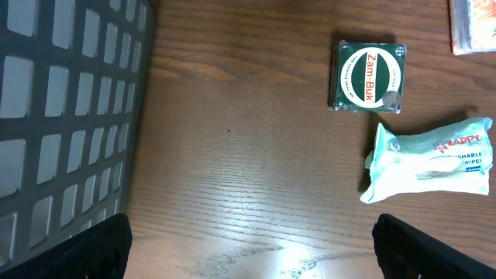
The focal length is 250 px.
(1) Would the green Zam-Buk tin at x=367, y=70 be too wide for fingers opened to 30 mm? Yes or no?
Solution: yes
(2) Imagine sliding the wipes pack at x=438, y=160 to where the green Zam-Buk tin at x=367, y=70 is: how far left/right, up/down and forward/back does it go, by the camera's axes?
Solution: left by 61 mm, then up by 82 mm, then forward by 7 mm
